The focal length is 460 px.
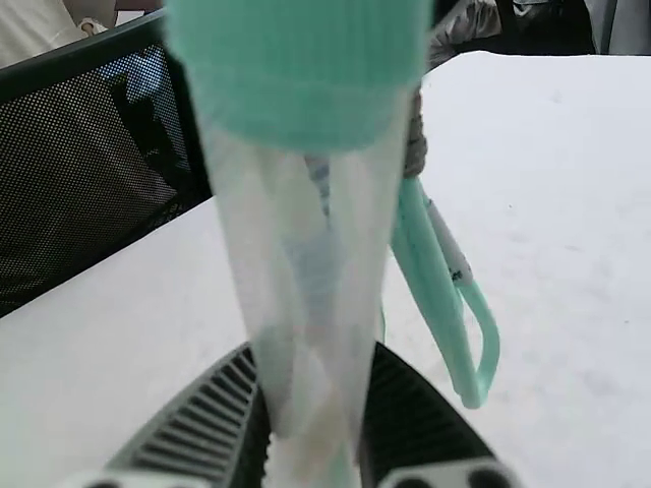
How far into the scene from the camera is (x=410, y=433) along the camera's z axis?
88 millimetres

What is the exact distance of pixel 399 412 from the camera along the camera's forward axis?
9.4 cm

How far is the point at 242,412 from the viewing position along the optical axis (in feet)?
0.305

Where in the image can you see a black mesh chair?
[80,173]

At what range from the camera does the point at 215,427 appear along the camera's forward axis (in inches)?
3.46

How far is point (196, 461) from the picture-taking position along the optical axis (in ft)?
0.265

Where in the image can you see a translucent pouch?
(305, 264)

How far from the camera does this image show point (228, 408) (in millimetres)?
93

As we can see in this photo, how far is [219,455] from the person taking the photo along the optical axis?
8.3 cm
